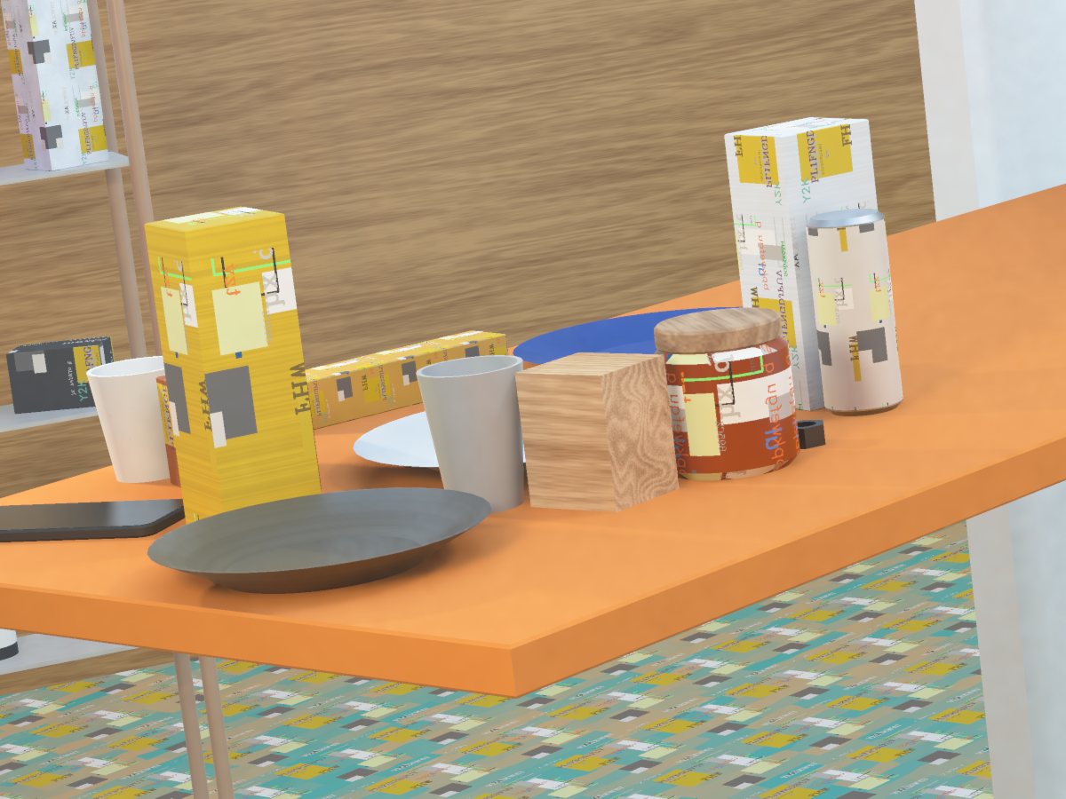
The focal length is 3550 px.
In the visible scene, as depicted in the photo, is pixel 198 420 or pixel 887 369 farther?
pixel 887 369

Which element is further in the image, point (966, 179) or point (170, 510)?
point (966, 179)

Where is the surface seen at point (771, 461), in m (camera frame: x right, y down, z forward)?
(0.150, 0.039, 2.236)

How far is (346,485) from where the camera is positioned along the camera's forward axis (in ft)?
7.758

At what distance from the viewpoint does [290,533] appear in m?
2.195

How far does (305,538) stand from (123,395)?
0.979ft

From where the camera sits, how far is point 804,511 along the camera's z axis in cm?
212.3

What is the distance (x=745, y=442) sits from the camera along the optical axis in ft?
7.310

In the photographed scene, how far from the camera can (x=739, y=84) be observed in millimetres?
5698

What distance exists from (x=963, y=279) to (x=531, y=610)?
101.4cm

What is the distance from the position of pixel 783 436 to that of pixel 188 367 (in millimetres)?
377

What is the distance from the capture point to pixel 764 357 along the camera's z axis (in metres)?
2.226

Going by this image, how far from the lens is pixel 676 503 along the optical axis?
7.175 feet

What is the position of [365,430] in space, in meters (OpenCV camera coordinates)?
(-0.120, 0.022, 2.551)

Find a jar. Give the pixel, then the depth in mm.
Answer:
[728, 392], 2222 mm

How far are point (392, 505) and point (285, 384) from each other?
10.4 cm

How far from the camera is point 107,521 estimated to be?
90.54 inches

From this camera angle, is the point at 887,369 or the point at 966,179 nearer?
the point at 887,369

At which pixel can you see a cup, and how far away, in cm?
(131, 417), 244.3 cm
